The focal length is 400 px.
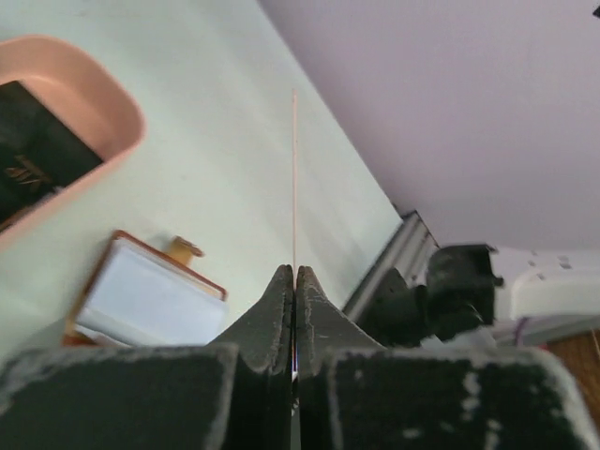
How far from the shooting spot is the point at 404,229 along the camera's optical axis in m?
0.687

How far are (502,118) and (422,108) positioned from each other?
0.127m

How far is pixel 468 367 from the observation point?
0.107ft

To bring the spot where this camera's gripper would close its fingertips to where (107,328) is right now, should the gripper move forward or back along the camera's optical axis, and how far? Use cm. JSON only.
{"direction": "forward", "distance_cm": 10.3}

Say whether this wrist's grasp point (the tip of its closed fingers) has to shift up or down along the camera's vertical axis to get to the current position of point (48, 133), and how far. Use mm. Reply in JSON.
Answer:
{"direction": "up", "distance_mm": 85}

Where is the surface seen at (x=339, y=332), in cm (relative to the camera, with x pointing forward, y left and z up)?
(8.5, -0.8, -2.3)

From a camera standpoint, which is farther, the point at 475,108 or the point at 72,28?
the point at 475,108

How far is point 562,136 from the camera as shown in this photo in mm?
614

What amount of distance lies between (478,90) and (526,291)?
0.379 metres

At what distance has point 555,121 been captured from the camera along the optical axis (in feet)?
2.000

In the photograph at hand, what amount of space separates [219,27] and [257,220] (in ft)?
0.973

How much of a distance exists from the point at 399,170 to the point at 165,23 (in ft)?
1.516

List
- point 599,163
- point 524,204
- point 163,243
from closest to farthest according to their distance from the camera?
point 163,243
point 599,163
point 524,204

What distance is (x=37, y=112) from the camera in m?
0.291

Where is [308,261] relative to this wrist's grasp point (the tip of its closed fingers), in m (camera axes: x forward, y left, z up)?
(0.312, -0.012, -0.023)

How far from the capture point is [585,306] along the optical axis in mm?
383

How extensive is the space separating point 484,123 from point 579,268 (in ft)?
1.127

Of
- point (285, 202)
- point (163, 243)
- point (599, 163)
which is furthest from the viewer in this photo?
point (599, 163)

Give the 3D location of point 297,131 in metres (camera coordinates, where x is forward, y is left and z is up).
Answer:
(0.574, 0.003, 0.133)

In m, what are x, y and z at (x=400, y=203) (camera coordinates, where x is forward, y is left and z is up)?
(0.772, -0.193, 0.040)

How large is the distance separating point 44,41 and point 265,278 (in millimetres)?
262

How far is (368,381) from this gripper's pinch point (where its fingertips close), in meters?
0.118

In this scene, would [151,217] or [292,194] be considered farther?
[292,194]

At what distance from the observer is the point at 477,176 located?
0.692 metres

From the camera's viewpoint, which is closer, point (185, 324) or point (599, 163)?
point (185, 324)

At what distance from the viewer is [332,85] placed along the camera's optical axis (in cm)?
73.9

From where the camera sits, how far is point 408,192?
75.7cm
